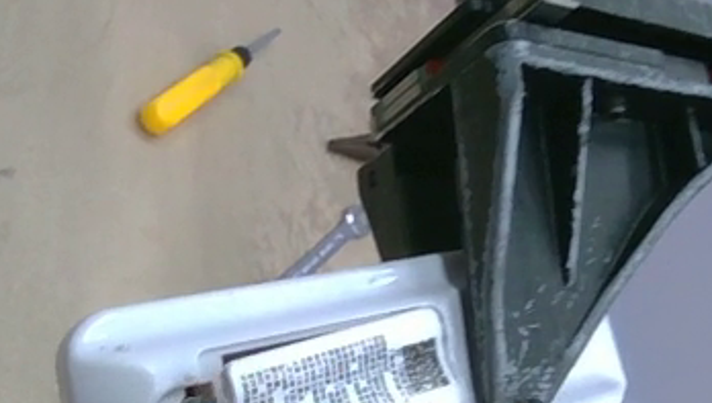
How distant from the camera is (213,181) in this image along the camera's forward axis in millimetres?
482

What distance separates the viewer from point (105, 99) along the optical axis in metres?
0.45

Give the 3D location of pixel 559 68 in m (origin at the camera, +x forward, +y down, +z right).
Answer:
(0.198, -0.029, 0.045)

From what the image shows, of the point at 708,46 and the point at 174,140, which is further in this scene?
the point at 174,140

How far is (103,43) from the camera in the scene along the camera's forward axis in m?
0.46

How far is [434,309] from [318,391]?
3.5cm

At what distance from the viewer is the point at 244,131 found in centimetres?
52.0

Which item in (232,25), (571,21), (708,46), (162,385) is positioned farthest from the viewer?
(232,25)

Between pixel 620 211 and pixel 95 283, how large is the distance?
258mm

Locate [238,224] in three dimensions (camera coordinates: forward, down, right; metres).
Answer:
(0.484, 0.013, -0.063)

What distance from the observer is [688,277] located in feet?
2.58

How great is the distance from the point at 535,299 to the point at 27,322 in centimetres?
24.3

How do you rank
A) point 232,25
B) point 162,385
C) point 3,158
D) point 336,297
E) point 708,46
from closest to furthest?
point 162,385
point 336,297
point 708,46
point 3,158
point 232,25

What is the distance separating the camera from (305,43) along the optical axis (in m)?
0.61

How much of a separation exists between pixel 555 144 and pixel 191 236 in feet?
0.92

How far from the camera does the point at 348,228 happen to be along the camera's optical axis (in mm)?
556

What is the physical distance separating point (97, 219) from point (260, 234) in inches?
4.18

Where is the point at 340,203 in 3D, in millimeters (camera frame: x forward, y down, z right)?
(565, 2, -9)

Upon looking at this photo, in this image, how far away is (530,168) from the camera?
8.05 inches

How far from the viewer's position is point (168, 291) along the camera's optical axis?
1.400 feet

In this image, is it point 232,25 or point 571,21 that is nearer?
point 571,21

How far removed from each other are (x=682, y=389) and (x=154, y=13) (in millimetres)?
538

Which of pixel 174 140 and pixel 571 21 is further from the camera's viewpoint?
pixel 174 140
